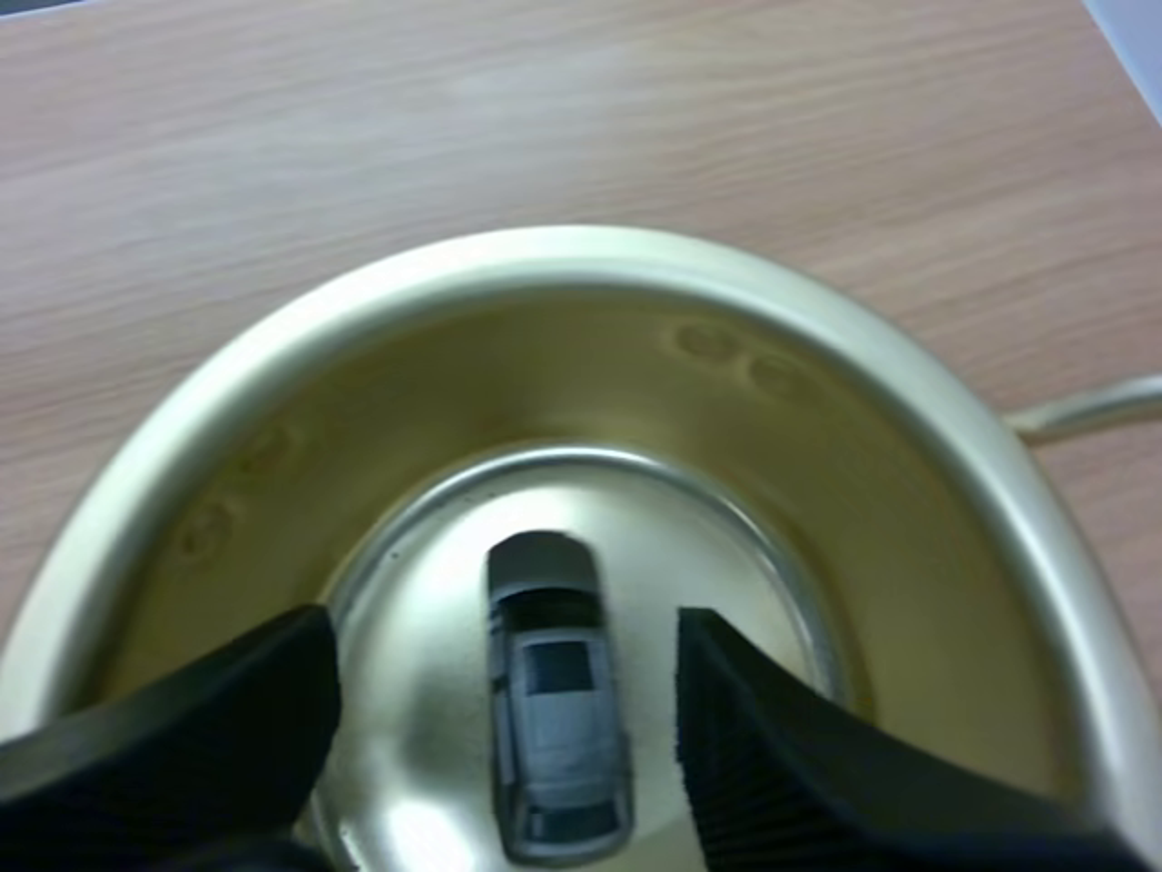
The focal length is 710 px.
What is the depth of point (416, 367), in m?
0.13
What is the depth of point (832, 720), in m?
0.08
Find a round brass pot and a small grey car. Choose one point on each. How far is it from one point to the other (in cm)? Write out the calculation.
Round brass pot: pixel (776, 464), depth ≈ 15.3 cm
Small grey car: pixel (563, 782), depth ≈ 12.4 cm
Difference in the image plane ≈ 7.1 cm
Depth difference = 15.3 − 12.4 = 2.9 cm
Total distance = √(difference in the image plane² + depth difference²) = √(7.1² + 2.9²) = 7.7 cm
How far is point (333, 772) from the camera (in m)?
0.16
